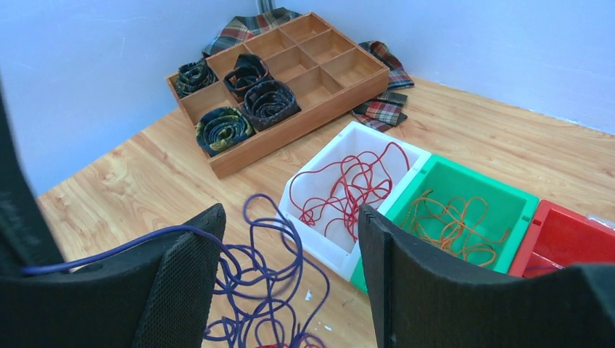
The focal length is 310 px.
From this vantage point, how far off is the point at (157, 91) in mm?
665mm
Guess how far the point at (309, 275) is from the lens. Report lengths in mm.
385mm
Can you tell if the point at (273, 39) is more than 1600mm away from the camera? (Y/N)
N
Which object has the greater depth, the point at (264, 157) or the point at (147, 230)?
the point at (264, 157)
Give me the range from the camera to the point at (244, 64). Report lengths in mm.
574mm
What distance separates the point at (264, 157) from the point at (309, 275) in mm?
224mm
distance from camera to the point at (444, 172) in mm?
375mm
